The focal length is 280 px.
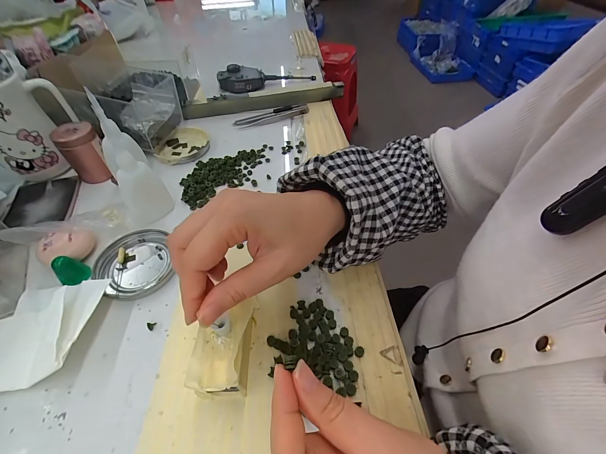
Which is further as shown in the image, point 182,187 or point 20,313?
point 182,187

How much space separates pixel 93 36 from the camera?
502mm

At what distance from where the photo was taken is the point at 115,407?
0.670 ft

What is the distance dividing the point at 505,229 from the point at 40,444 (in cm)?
37.0

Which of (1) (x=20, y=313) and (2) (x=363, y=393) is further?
(1) (x=20, y=313)

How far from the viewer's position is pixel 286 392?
0.14 m

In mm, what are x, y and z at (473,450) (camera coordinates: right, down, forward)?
(97, 127, 158)

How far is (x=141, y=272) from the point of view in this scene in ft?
0.91

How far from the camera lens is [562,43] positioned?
172.8 cm

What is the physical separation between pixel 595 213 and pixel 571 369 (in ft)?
0.29

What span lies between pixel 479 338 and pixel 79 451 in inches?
11.68

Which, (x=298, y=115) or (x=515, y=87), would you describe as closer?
(x=298, y=115)

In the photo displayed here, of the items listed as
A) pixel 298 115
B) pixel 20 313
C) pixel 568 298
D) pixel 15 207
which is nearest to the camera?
pixel 568 298

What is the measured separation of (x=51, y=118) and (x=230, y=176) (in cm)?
24.1

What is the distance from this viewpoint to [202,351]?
20.0cm

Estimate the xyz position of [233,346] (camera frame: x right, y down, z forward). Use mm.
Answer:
(-50, 86, 201)

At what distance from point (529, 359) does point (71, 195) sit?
0.48m

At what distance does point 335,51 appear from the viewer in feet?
4.97

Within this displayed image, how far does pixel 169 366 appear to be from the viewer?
0.22m

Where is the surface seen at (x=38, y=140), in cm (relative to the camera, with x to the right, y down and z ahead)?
(-32.3, -10.6, 33.9)

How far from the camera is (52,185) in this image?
0.35 m

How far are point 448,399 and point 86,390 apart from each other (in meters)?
0.31

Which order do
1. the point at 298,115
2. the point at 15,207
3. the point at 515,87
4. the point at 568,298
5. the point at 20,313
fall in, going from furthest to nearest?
the point at 515,87 > the point at 298,115 > the point at 15,207 > the point at 20,313 > the point at 568,298
